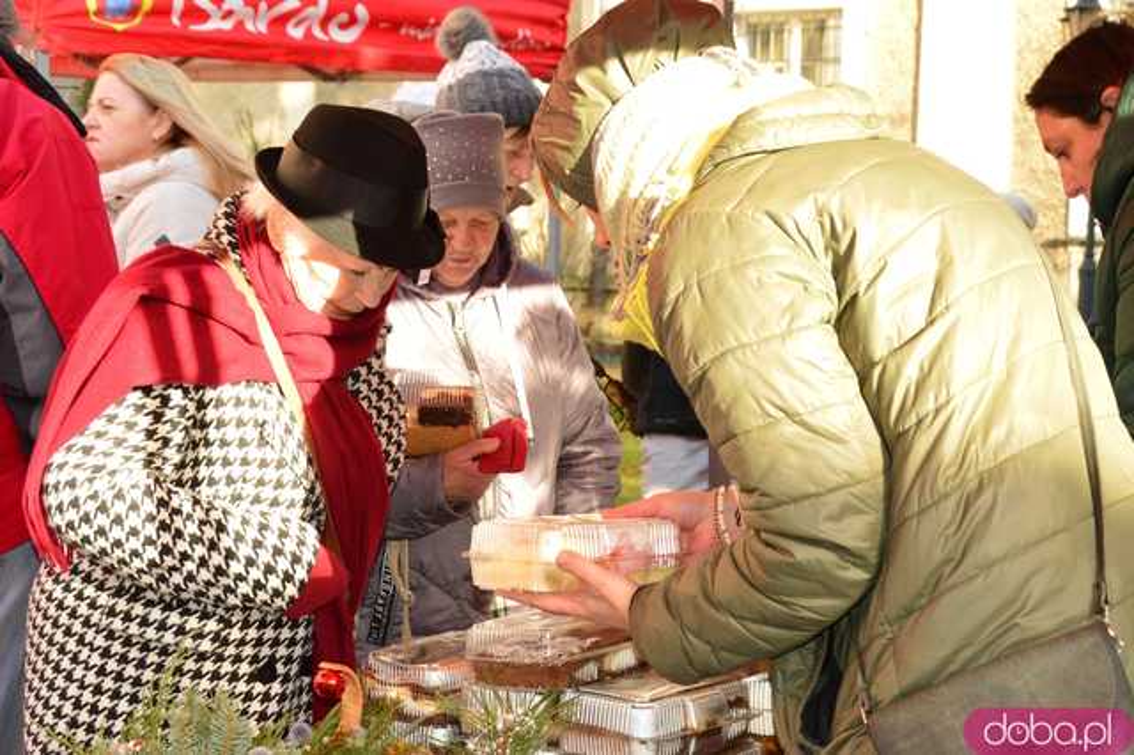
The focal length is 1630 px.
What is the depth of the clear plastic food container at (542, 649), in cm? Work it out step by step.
Edges: (465, 659), (640, 659)
Actual size ≈ 22.5 cm
Apparent size = 640 - 465 = 175 px
Distance from the camera = focal length · actual size / apparent size = 1630 · 22.5 / 175 = 209.6 cm
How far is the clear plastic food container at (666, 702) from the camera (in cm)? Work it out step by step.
Edges: (565, 705), (769, 705)
Actual size ≈ 25.0 cm
Apparent size = 769 - 565 = 204 px
Distance from the camera = focal length · actual size / apparent size = 1630 · 25.0 / 204 = 199.8 cm
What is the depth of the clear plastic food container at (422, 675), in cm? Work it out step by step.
Edges: (363, 675), (468, 675)
Actual size ≈ 14.1 cm
Apparent size = 468 - 363 = 105 px
Distance from the camera = focal length · actual size / apparent size = 1630 · 14.1 / 105 = 218.9 cm
